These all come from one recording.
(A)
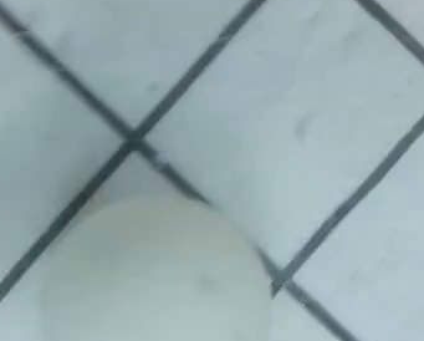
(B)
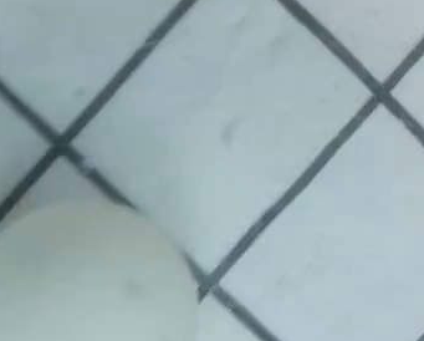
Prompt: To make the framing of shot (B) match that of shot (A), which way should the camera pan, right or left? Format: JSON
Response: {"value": "left"}

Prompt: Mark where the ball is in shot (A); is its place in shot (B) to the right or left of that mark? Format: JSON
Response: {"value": "left"}

